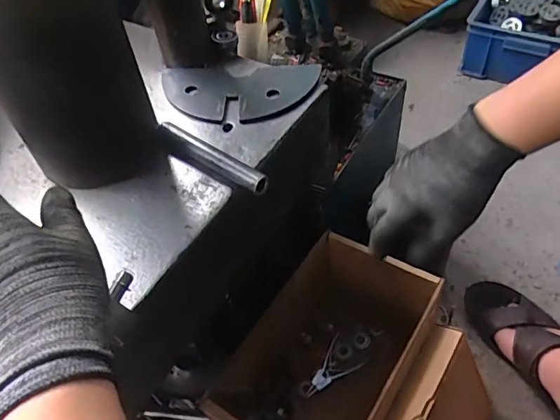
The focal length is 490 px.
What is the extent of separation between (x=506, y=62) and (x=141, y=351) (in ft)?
3.566

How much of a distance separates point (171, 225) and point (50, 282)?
193 millimetres

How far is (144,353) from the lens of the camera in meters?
0.743

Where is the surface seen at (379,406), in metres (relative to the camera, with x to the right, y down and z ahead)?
(0.120, 0.238, 0.592)

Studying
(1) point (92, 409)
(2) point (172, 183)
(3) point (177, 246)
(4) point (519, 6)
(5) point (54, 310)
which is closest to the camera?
(1) point (92, 409)

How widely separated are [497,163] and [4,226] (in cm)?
37.2

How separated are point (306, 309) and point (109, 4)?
0.563 meters

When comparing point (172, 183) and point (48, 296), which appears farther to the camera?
point (172, 183)

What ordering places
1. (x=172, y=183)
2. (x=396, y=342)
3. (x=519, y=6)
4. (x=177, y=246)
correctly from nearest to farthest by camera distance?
(x=177, y=246) < (x=172, y=183) < (x=396, y=342) < (x=519, y=6)

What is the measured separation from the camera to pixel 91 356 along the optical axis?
0.832 feet

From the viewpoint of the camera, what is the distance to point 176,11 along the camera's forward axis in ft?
1.862

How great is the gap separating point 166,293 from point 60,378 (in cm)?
52.8

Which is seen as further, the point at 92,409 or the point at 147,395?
the point at 147,395

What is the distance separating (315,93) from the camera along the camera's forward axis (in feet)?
1.853

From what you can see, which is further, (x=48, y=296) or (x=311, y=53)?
(x=311, y=53)

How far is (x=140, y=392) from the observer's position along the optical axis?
729mm

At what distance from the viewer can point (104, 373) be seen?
0.830 feet

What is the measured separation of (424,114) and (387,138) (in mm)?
470

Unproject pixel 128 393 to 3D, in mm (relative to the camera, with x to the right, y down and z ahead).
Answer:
(-223, 270, 720)

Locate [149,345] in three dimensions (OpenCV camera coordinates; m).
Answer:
(-0.200, 0.206, 0.747)

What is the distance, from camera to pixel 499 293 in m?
0.857

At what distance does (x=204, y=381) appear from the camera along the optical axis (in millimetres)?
766

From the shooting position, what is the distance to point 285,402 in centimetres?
75.0
